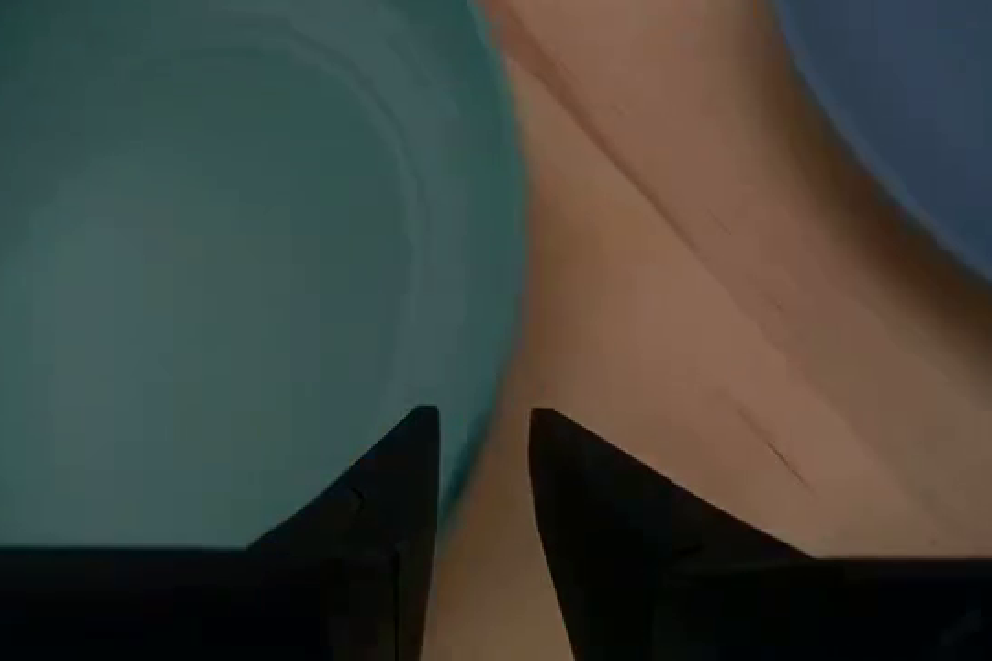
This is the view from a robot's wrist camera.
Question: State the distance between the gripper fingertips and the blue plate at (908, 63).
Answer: Around 0.117 metres

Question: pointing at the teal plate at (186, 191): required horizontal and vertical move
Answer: 0.087 metres left and 0.035 metres up

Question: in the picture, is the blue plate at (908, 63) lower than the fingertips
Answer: No

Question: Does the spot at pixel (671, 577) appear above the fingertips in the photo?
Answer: No

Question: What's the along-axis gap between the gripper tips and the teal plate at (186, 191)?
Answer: Around 0.085 metres

